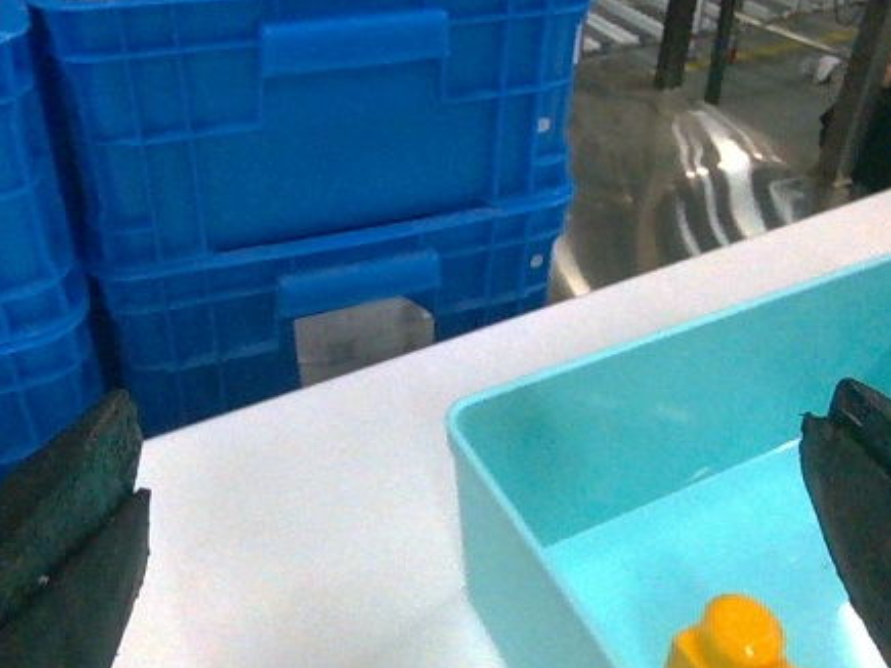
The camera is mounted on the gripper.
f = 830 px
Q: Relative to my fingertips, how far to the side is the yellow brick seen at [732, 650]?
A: Right: 9.7 cm.
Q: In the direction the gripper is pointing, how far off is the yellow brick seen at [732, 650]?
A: About 8.5 cm.
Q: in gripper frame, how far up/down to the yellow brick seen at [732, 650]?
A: Down: 19.0 cm.
